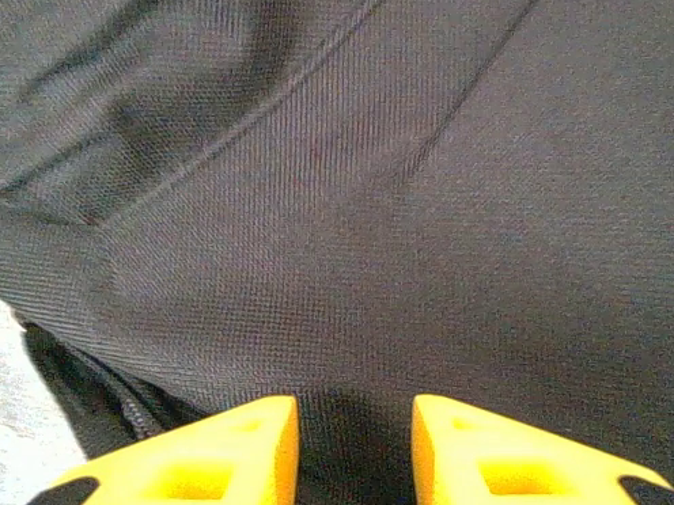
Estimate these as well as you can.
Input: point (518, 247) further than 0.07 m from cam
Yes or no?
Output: yes
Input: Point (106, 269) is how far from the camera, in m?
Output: 0.135 m
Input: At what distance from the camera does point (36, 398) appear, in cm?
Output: 22.4 cm
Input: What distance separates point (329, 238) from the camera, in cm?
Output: 13.4 cm
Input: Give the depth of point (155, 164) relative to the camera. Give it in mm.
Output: 141 mm
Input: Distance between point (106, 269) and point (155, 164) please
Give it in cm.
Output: 3.0 cm
